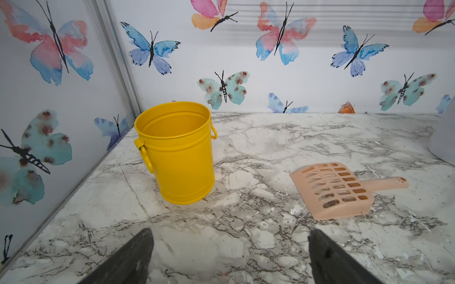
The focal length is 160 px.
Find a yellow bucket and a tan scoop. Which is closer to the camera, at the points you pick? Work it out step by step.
Yellow bucket: pixel (173, 143), depth ≈ 17.8 cm
Tan scoop: pixel (337, 195), depth ≈ 22.9 cm
Comparison: 17.8 < 22.9
Closer: yellow bucket
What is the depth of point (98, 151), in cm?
38.0
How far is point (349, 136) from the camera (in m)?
0.39
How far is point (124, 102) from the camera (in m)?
0.46
